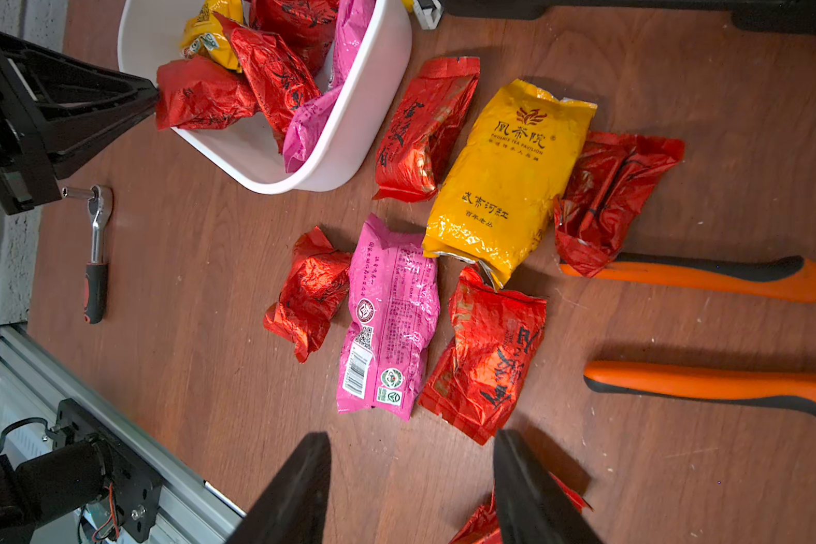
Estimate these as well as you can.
**Question:** Lateral offset, tool tip to the red tea bag seen at (473, 386) in cm? Roughly is fine. Use a full sentence.
**Answer:** The lateral shift required before the jaws line up with the red tea bag seen at (473, 386) is 3 cm right.

**Question:** Lateral offset, tool tip to the orange-handled pliers in cm? Roughly is fine. Use a full sentence.
**Answer:** The lateral shift required before the jaws line up with the orange-handled pliers is 17 cm right.

**Question:** Based on the wrist camera, what up or down move of the end effector aligns it with the orange-handled pliers in cm? Roughly is fine. Use a full sentence.
**Answer:** Aligning the fingers with the orange-handled pliers, as seen in the wrist camera, takes a vertical move of 1 cm up.

**Question:** How far must the end effector move forward until its tips are level with the orange-handled pliers in cm? Roughly is fine. Use a full sentence.
**Answer:** The forward offset of the orange-handled pliers from the gripper's fingertips along the approach axis is 7 cm.

**Question:** Advance the TCP 20 cm along its approach direction: would it remain short of the red tea bag seen at (473, 386)? Answer yes or no.
**Answer:** no

